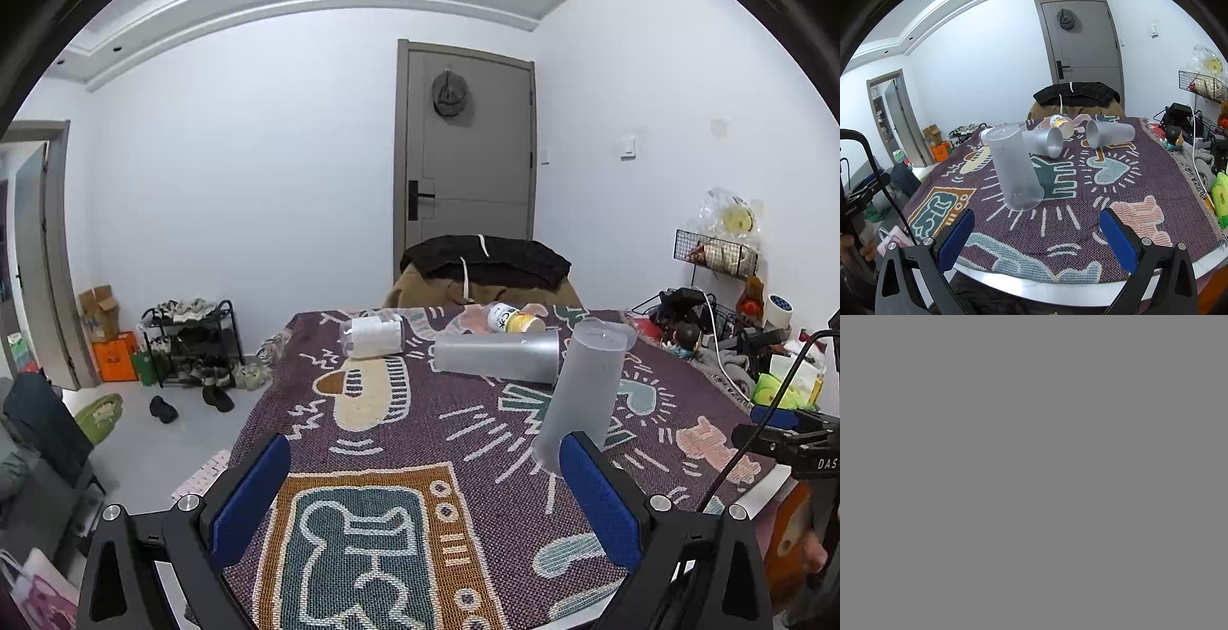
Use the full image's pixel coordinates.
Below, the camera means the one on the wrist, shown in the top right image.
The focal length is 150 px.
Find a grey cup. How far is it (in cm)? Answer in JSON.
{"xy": [1044, 142], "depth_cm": 37.9}
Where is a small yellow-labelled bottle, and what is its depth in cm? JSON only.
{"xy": [1062, 123], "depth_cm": 48.1}
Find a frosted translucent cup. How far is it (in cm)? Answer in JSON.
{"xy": [1013, 167], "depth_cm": 24.5}
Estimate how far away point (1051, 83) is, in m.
1.625
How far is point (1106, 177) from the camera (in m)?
0.312
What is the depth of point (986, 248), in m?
0.222
